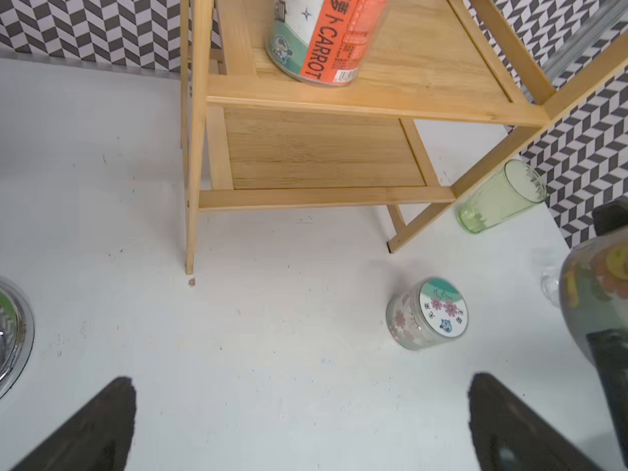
Q1. Fingertips: closer than 0.3 m to the small flower-lidded jar at (427, 314)?
A1. No.

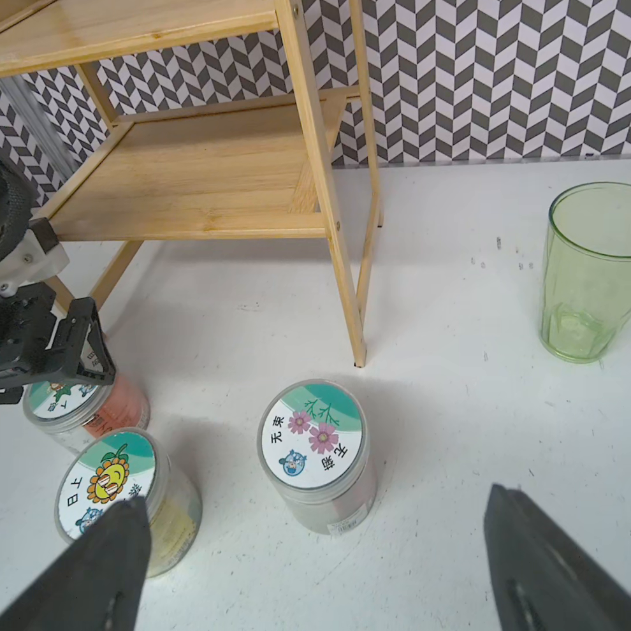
Q2. Fingertips: closer than 0.6 m to the strawberry-lid container at (78, 406)?
A2. Yes.

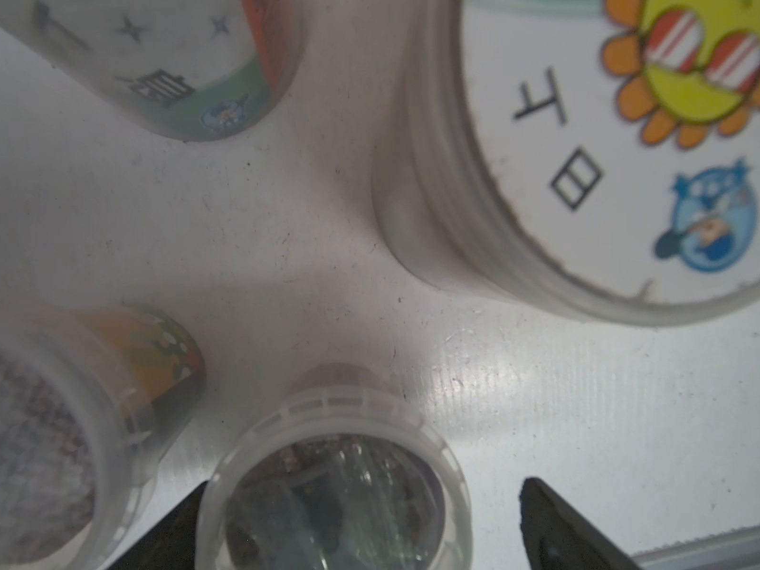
Q3. Fingertips: closer than 0.03 m to the orange label at (142, 354)?
A3. No.

